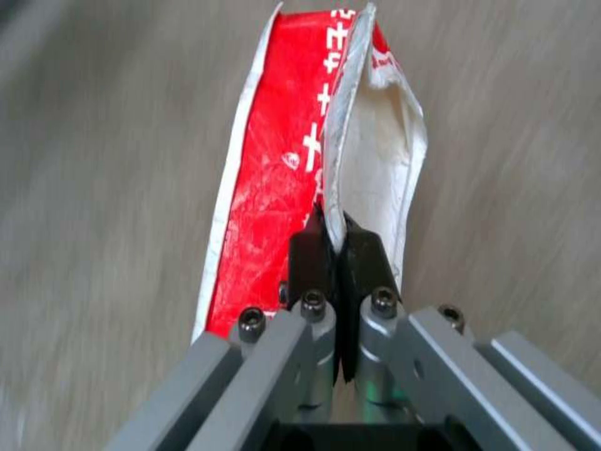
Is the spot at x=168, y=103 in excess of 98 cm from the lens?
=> No.
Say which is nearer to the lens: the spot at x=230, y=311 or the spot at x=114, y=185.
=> In the depth comparison of the spot at x=230, y=311 and the spot at x=114, y=185, the closer one is the spot at x=230, y=311.
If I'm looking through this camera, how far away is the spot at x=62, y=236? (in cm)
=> The camera sees the spot at x=62, y=236 at a depth of 35.2 cm.
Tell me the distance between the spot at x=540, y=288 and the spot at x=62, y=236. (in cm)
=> Measured point to point, the spot at x=540, y=288 and the spot at x=62, y=236 are 46.3 cm apart.
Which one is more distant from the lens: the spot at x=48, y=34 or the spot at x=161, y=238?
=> Of the spot at x=48, y=34 and the spot at x=161, y=238, the camera is farther from the spot at x=48, y=34.
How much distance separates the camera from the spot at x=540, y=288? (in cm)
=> The distance from the camera to the spot at x=540, y=288 is 20.9 cm.
